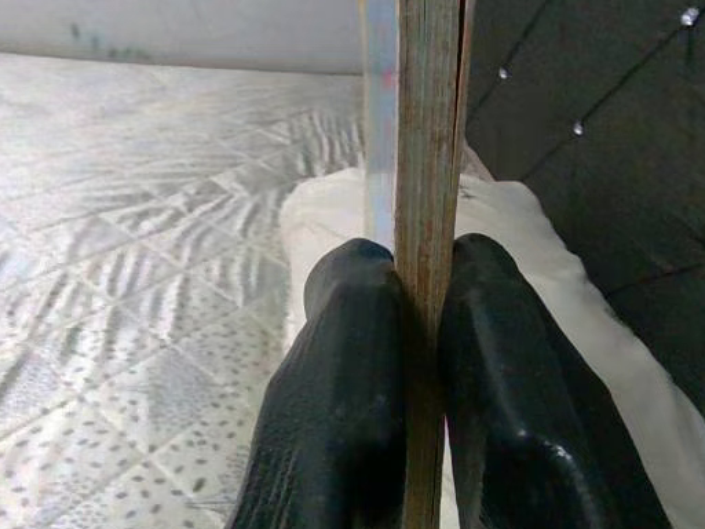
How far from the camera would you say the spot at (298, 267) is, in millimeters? Roughly 617 mm from the viewpoint.
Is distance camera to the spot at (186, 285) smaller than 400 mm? no
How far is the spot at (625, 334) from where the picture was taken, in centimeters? Maybe 48.6 cm.
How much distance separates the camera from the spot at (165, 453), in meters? Around 0.512 m.
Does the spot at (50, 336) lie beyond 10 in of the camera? yes
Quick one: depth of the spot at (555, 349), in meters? The depth is 0.068 m.
